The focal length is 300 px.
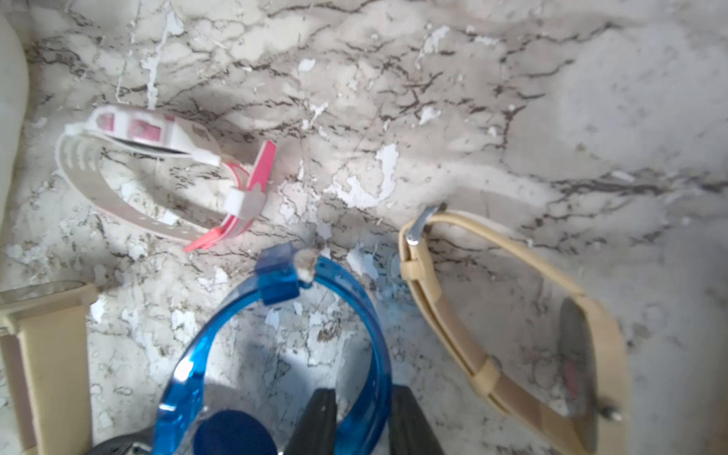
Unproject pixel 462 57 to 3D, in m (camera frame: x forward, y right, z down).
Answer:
(0.108, 0.035, -0.056)

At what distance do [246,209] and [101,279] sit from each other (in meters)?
0.080

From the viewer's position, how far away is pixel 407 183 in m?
0.108

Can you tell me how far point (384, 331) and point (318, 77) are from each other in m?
0.092

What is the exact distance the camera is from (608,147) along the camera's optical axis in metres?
0.100

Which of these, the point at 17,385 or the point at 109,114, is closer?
the point at 109,114

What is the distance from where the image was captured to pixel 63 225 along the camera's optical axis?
0.126m

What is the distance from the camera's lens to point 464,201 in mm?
105

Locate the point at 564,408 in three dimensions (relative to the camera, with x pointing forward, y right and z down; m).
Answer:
(0.096, 0.064, 0.054)

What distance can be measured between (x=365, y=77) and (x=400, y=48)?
0.015m

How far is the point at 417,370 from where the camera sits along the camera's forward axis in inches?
4.06

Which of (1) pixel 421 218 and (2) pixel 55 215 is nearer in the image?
(1) pixel 421 218

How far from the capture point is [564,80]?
104 mm

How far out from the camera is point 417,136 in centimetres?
10.9

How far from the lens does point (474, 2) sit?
10.9cm

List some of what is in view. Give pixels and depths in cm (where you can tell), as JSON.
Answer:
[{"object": "blue translucent watch", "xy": [197, 364]}, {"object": "pink-and-white watch", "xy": [166, 167], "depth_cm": 12.1}]

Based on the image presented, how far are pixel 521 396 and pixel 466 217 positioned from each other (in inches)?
2.15
